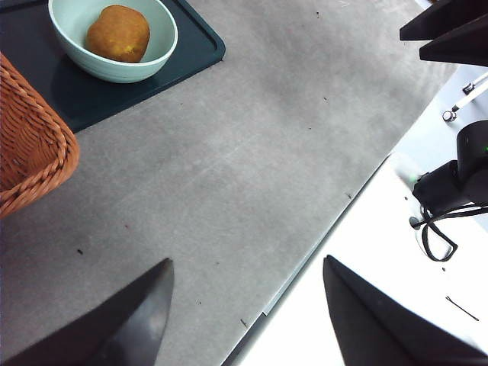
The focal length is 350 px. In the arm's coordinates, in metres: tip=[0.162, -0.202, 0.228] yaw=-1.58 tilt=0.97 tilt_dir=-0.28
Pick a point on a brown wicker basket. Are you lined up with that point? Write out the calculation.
Brown wicker basket: at (40, 150)
Going straight down, the gripper lands at: (159, 344)
Gap right in the picture ≈ -0.119 m
Gap up in the picture ≈ 0.127 m
Picture right, in the arm's axes = (cos(yaw), sin(yaw)) = (cos(-1.58), sin(-1.58)) = (-0.009, -1.000)
Picture up, in the arm's axes = (-sin(yaw), cos(yaw)) = (1.000, -0.009)
Move = gap right × picture right + gap up × picture up = -0.119 × (-0.009, -1.000) + 0.127 × (1.000, -0.009) = (0.128, 0.118) m
Target = tip + move = (0.162, -0.202) + (0.128, 0.118) = (0.290, -0.084) m
Length of the move = √(0.128² + 0.118²) = 0.174 m
Lined up (within 0.02 m)? 0.174 ≥ 0.02, so no
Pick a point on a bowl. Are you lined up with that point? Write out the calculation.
Bowl: at (72, 15)
Going straight down, the gripper lands at: (159, 344)
Gap right in the picture ≈ -0.138 m
Gap up in the picture ≈ 0.295 m
Picture right, in the arm's axes = (cos(yaw), sin(yaw)) = (cos(-1.58), sin(-1.58)) = (-0.009, -1.000)
Picture up, in the arm's axes = (-sin(yaw), cos(yaw)) = (1.000, -0.009)
Move = gap right × picture right + gap up × picture up = -0.138 × (-0.009, -1.000) + 0.295 × (1.000, -0.009) = (0.296, 0.135) m
Target = tip + move = (0.162, -0.202) + (0.296, 0.135) = (0.458, -0.067) m
Length of the move = √(0.296² + 0.135²) = 0.325 m
Lined up (within 0.02 m)? 0.325 ≥ 0.02, so no
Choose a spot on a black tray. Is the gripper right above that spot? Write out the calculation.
Black tray: at (84, 99)
Going straight down, the gripper lands at: (159, 344)
Gap right in the picture ≈ -0.109 m
Gap up in the picture ≈ 0.220 m
Picture right, in the arm's axes = (cos(yaw), sin(yaw)) = (cos(-1.58), sin(-1.58)) = (-0.009, -1.000)
Picture up, in the arm's axes = (-sin(yaw), cos(yaw)) = (1.000, -0.009)
Move = gap right × picture right + gap up × picture up = -0.109 × (-0.009, -1.000) + 0.220 × (1.000, -0.009) = (0.221, 0.107) m
Target = tip + move = (0.162, -0.202) + (0.221, 0.107) = (0.383, -0.095) m
Length of the move = √(0.221² + 0.107²) = 0.246 m
Lined up (within 0.02 m)? 0.246 ≥ 0.02, so no
